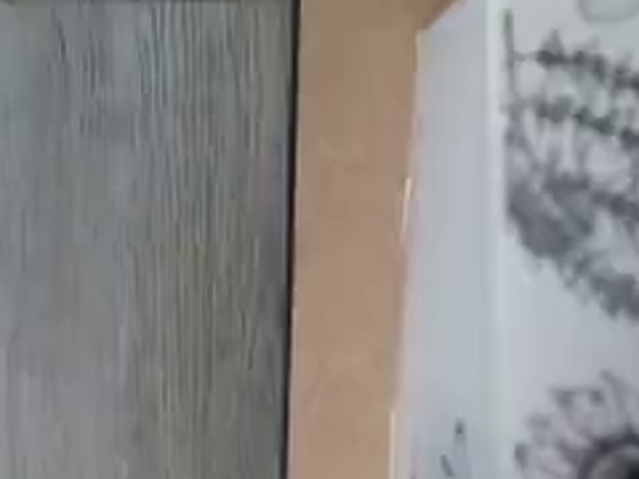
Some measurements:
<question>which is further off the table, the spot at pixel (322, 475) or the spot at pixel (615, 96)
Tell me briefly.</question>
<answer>It's the spot at pixel (615, 96).</answer>
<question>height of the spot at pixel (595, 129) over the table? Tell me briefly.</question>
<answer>Its height is 18 cm.</answer>
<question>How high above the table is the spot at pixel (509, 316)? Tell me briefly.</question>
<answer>Its height is 18 cm.</answer>
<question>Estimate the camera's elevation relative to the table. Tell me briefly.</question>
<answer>It's 29 cm up.</answer>
